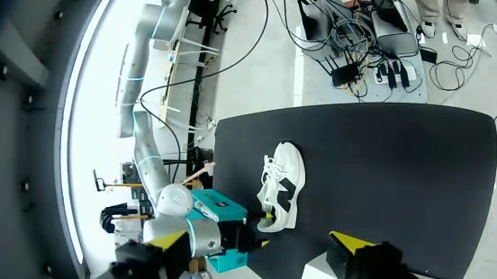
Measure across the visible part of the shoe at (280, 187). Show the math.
Physical span ≈ 27.9 cm
Edges: (272, 232), (289, 143)
Span in pixels = √((289 - 272)² + (232 - 143)²) = 91 px
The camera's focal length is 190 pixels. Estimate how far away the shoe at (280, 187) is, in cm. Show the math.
Depth = focal length · physical span / span in pixels = 190 · 27.9 / 91 = 58.3 cm
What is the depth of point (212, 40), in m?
3.147
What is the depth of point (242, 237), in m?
0.487
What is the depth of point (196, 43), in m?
2.546
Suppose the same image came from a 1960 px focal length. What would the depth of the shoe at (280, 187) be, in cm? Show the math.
Depth = focal length · physical span / span in pixels = 1960 · 27.9 / 91 = 600.9 cm
